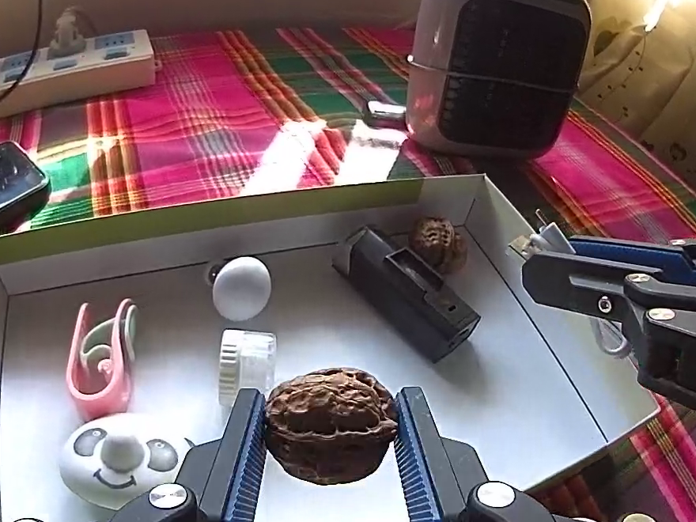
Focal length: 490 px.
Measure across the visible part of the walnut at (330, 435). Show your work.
Physical span ~ 2.8 cm
Edge pixels: (330, 368), (330, 484)
Span in pixels = 484 - 368 = 116 px
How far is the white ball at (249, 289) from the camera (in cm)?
19.8
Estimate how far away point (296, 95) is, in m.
0.352
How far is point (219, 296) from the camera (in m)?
0.184
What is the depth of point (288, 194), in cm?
20.5
